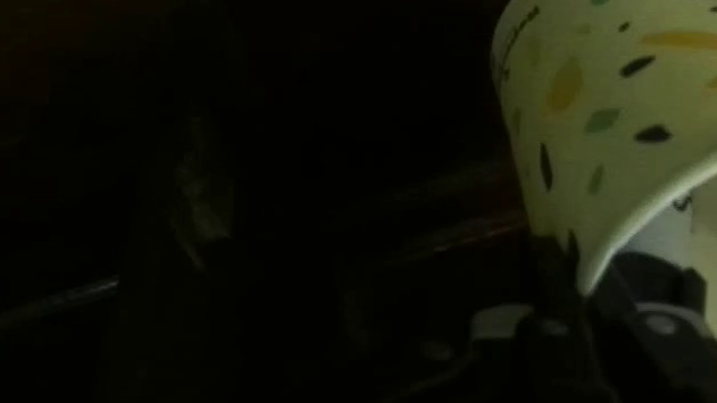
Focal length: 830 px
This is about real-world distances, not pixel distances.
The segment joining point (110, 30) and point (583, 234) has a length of nine inches.
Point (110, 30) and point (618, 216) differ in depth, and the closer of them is point (618, 216).
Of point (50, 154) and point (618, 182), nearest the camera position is point (618, 182).
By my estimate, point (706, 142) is five inches from the camera.
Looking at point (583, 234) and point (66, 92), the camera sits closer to point (583, 234).
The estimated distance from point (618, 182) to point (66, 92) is ten inches.
